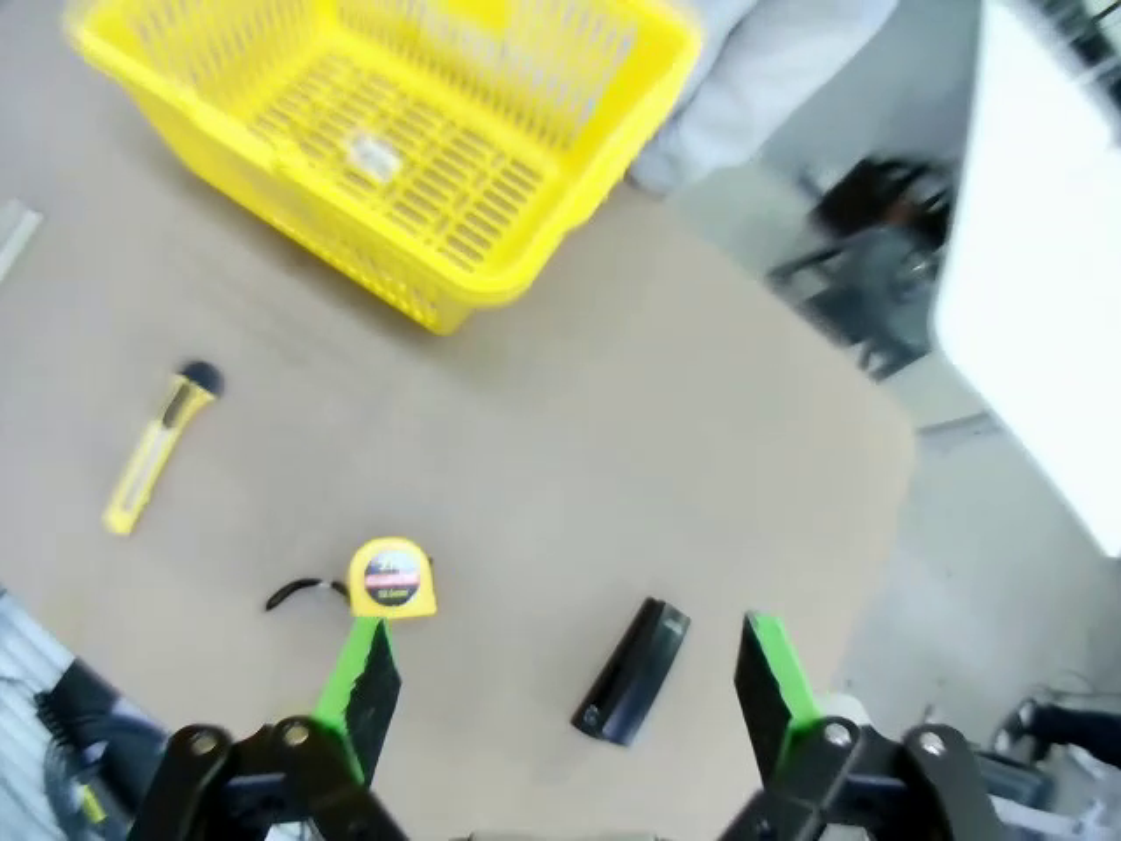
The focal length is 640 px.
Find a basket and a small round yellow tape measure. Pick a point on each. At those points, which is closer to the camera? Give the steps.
Basket: pixel (426, 141), depth ≈ 49.6 cm
Small round yellow tape measure: pixel (391, 570), depth ≈ 42.8 cm
Compare the depths: 42.8 < 49.6
Closer to the camera: small round yellow tape measure
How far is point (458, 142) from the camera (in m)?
0.503
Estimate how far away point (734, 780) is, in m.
0.495
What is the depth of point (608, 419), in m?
0.511
